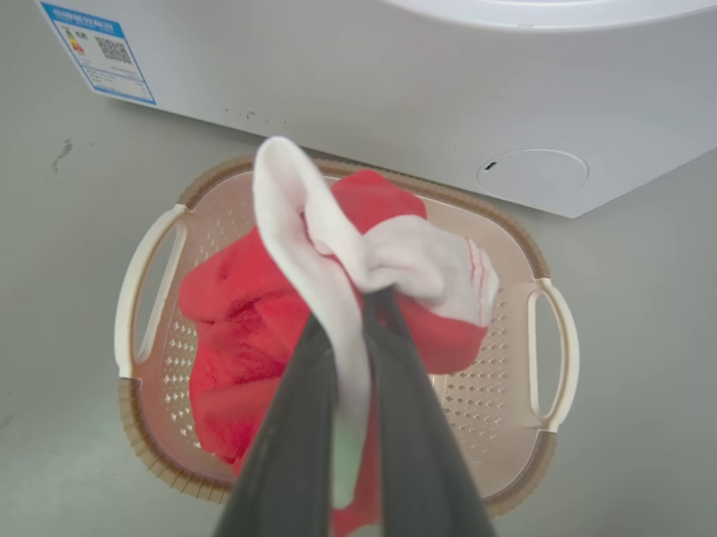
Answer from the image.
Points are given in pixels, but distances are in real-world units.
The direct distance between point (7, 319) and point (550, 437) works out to 510 mm.
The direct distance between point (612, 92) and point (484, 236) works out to 153 mm.
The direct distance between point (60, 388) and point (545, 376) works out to 529 mm.
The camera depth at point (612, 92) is 285 mm.
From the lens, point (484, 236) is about 336 mm away.
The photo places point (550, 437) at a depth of 265 mm.
